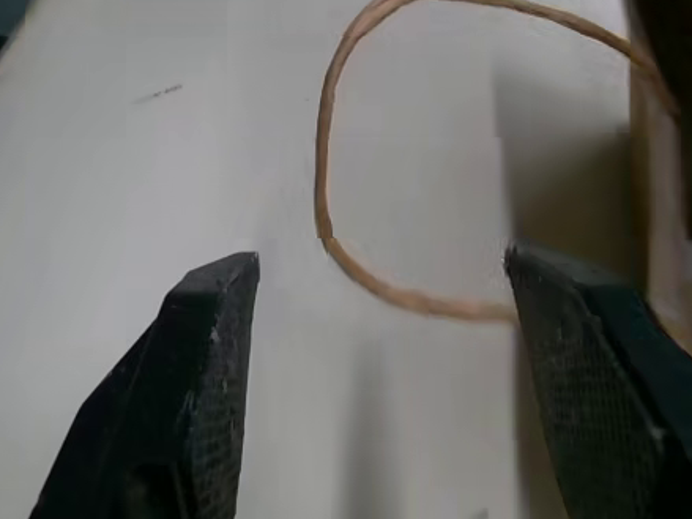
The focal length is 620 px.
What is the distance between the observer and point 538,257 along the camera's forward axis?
97mm

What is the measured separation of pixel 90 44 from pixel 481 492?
16.8 cm

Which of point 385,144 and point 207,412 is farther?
point 385,144

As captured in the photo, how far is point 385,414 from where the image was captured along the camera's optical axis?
17.0 cm

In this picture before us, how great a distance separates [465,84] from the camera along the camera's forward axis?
0.233 meters

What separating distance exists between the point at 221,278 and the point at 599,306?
49 millimetres

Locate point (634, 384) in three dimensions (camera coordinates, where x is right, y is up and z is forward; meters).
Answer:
(0.030, -0.013, 0.067)

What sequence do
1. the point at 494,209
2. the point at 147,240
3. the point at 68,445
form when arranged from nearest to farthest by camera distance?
the point at 68,445, the point at 147,240, the point at 494,209

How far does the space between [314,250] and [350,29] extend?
0.296 ft

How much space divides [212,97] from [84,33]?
42 mm

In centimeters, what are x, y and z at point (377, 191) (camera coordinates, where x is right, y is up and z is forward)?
(1.0, 2.2, 19.6)

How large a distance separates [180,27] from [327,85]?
0.051 meters

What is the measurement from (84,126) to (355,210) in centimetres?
8.2

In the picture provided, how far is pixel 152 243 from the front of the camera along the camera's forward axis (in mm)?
160

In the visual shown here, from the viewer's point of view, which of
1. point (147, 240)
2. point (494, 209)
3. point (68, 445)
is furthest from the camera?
point (494, 209)

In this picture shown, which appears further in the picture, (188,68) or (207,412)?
(188,68)

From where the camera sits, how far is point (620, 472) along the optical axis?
0.225 feet

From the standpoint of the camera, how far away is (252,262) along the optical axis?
10.3cm

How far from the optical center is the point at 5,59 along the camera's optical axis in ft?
0.537

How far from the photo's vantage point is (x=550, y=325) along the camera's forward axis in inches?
3.48

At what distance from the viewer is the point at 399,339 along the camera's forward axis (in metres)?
0.180

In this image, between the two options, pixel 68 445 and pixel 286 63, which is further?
pixel 286 63

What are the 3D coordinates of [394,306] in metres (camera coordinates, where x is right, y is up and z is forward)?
(0.014, -0.014, 0.184)
